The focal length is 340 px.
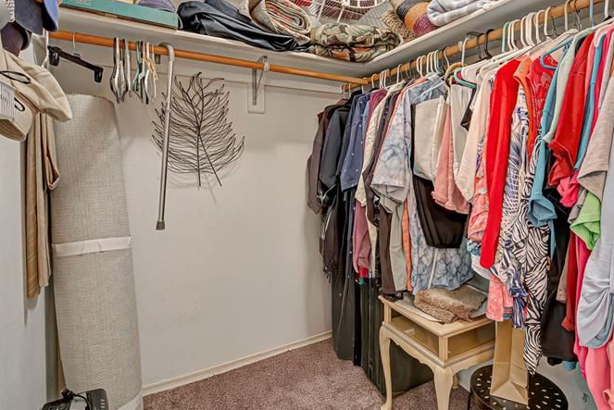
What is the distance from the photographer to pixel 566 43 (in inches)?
32.0

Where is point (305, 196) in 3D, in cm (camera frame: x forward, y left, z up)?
(219, -1, 7)

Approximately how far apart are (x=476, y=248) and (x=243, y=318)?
4.92ft

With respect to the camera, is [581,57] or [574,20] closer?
[581,57]

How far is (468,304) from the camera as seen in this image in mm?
1323

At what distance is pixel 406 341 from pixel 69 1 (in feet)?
6.05

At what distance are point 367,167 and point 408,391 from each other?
1.18 meters

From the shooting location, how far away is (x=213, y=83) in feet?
6.12

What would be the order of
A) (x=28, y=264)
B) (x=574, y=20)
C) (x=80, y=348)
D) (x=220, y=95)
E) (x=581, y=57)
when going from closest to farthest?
(x=581, y=57) → (x=574, y=20) → (x=28, y=264) → (x=80, y=348) → (x=220, y=95)

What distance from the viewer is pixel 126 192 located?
1.81 meters

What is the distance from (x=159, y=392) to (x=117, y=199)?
1.05m

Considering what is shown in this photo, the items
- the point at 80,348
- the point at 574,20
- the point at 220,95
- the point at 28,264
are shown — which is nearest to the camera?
the point at 574,20

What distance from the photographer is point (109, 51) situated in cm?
163

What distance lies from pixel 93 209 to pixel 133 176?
354mm

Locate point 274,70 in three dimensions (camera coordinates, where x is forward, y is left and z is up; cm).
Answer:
(181, 16, 73)

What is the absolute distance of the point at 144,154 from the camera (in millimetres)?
1825

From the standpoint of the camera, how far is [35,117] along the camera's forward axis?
1.22 metres

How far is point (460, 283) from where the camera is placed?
1385mm

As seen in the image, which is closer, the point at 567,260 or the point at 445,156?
the point at 567,260

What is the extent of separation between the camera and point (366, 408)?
1712mm

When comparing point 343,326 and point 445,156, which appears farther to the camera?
point 343,326

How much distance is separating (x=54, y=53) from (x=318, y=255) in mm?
1650

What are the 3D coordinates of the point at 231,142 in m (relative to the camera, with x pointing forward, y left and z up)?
(1.95, 0.40, 0.36)
